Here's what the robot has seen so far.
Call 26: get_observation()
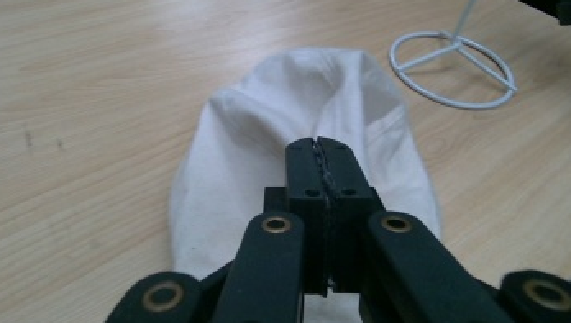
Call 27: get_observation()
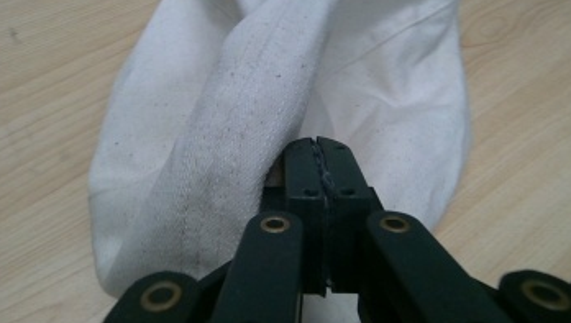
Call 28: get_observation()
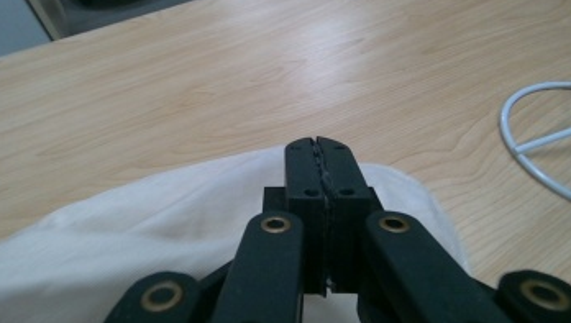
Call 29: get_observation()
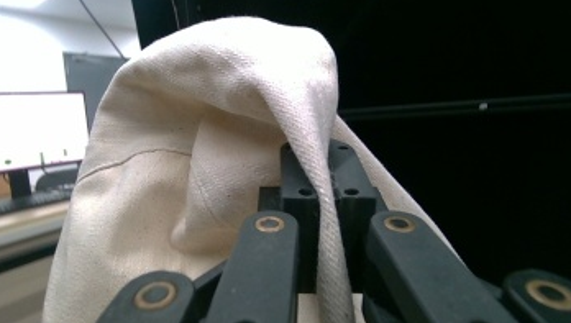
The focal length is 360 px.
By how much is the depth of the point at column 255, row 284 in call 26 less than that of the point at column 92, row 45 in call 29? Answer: 2.815 meters
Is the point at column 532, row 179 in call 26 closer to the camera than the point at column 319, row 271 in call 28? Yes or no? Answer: no
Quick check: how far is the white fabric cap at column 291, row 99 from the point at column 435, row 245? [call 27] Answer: 0.056 meters
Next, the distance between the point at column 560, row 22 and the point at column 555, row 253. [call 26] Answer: 0.254 meters
